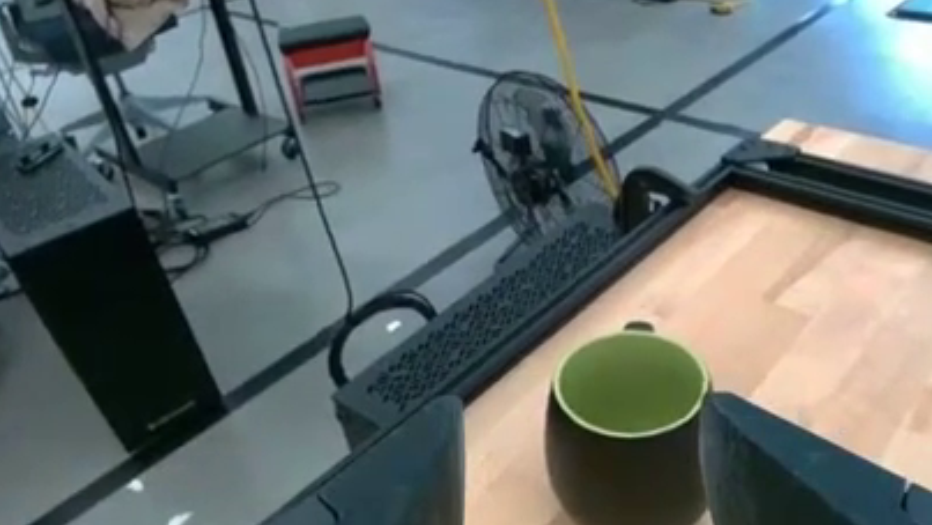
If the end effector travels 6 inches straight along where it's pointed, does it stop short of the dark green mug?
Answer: Yep.
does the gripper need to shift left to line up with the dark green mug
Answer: Nope.
